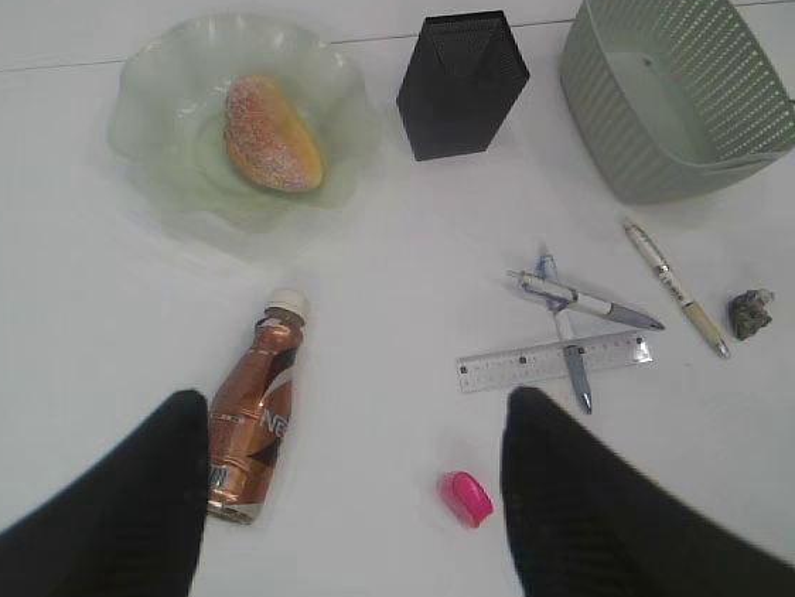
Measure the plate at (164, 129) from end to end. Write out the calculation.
True size ≈ 21.4 cm
Edge pixels: (121, 92), (375, 151)
Size in pixels = √((375 − 121)² + (151 − 92)²) = 261 px
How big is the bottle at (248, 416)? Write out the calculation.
True size ≈ 16.7 cm
Edge pixels: (218, 515), (289, 288)
Size in pixels = √((289 − 218)² + (515 − 288)²) = 238 px
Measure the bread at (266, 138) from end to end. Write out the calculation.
True size ≈ 10.6 cm
Edge pixels: (232, 85), (300, 191)
Size in pixels = √((300 − 232)² + (191 − 85)²) = 126 px
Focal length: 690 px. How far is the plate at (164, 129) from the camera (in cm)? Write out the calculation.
Distance = focal length × true size / size in pixels = 690 × 21.4 / 261 = 56.6 cm
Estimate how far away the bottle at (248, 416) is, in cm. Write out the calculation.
Distance = focal length × true size / size in pixels = 690 × 16.7 / 238 = 48.4 cm
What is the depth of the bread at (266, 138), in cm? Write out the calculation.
Distance = focal length × true size / size in pixels = 690 × 10.6 / 126 = 58.0 cm
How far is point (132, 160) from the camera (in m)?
0.552
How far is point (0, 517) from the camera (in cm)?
47.5
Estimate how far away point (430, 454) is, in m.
0.533
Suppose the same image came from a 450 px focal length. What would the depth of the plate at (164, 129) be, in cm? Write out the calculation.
Distance = focal length × true size / size in pixels = 450 × 21.4 / 261 = 36.9 cm
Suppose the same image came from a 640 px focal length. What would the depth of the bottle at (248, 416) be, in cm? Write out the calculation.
Distance = focal length × true size / size in pixels = 640 × 16.7 / 238 = 44.9 cm
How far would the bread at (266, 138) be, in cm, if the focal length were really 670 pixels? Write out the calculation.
Distance = focal length × true size / size in pixels = 670 × 10.6 / 126 = 56.4 cm
